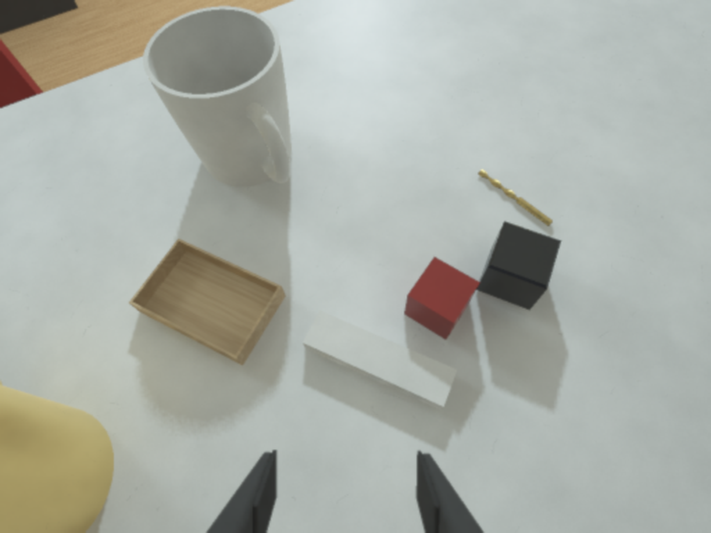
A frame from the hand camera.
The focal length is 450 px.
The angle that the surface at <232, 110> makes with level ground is 88 deg.
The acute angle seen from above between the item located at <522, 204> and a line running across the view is 47 deg.
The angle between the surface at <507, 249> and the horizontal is 0 deg.
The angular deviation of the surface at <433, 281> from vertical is 90 deg.
